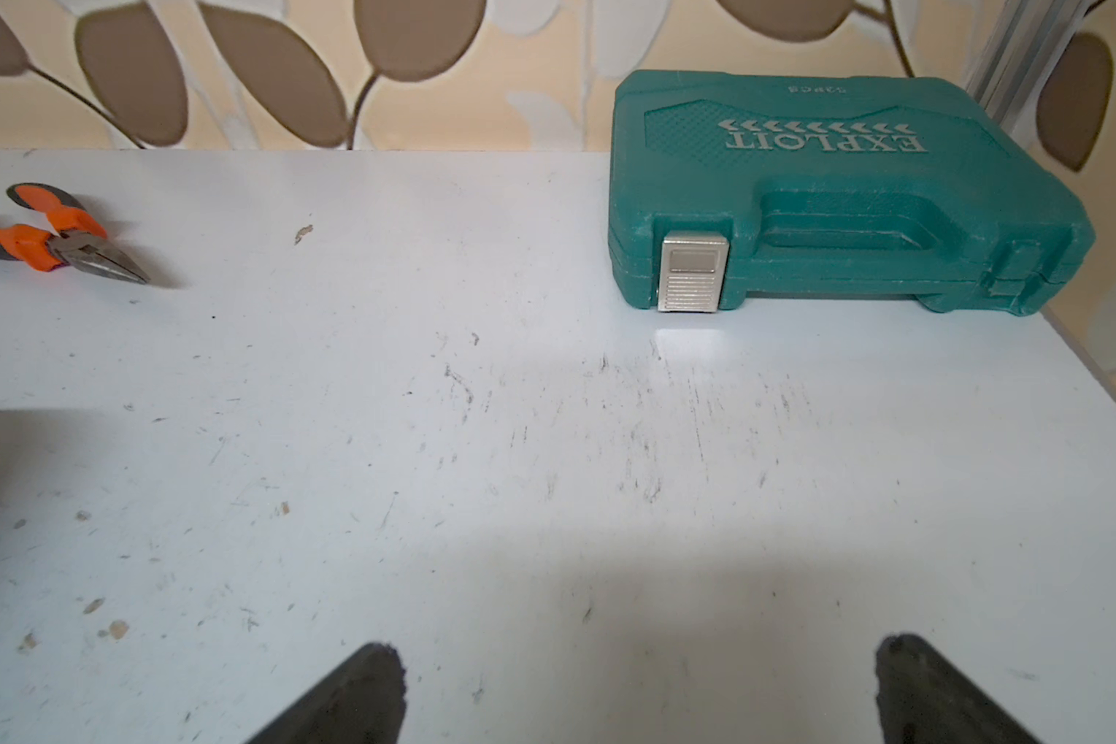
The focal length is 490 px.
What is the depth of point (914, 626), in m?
0.170
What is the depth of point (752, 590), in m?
0.178
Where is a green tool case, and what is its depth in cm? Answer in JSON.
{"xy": [812, 188], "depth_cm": 26.3}
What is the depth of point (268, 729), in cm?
7.2
